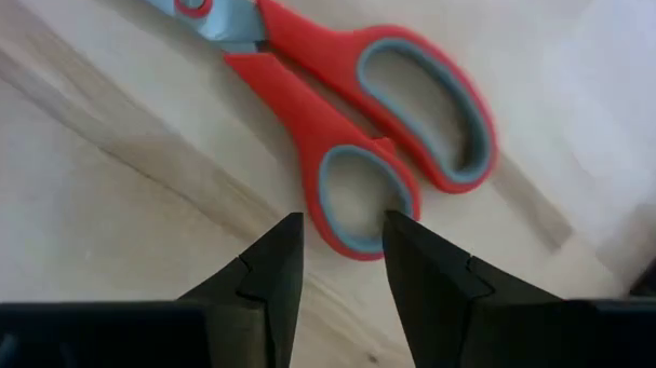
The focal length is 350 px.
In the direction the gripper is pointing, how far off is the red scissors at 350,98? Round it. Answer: 3 centimeters
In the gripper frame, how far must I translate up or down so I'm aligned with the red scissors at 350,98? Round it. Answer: 4 centimeters up
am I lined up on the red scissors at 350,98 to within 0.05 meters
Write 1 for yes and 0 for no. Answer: 1
